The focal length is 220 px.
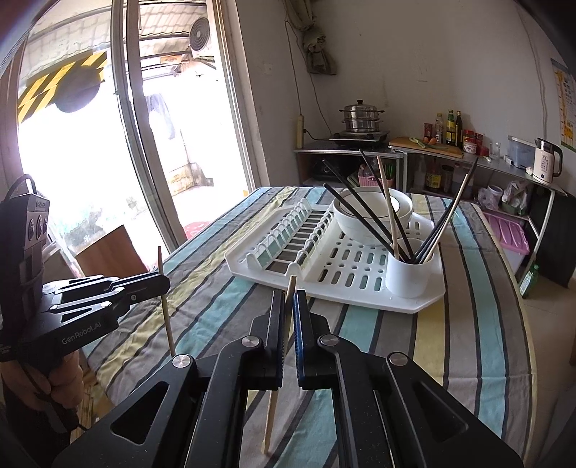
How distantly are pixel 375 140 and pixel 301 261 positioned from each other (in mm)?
1056

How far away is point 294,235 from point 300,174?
1180 mm

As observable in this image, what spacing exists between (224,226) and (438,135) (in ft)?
4.84

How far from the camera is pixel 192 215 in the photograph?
8.295ft

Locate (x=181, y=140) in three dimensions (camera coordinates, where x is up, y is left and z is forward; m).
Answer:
(1.372, 1.428, 2.560)

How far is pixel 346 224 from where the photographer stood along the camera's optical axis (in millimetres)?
372

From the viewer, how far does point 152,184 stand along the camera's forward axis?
0.91 meters

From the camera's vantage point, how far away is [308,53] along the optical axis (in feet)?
4.09

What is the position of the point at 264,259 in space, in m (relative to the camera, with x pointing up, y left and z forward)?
(-0.031, 0.040, 0.398)

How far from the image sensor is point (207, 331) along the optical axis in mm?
295

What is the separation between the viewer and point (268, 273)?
0.37 meters

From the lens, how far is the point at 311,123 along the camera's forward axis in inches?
58.55

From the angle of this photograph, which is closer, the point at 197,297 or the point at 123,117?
the point at 197,297

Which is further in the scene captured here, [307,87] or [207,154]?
[207,154]

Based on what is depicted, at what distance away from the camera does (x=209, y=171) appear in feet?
9.99

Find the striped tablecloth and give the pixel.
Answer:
[464,346]

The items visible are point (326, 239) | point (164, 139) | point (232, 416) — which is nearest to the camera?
point (232, 416)

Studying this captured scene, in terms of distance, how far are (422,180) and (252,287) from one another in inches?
56.93
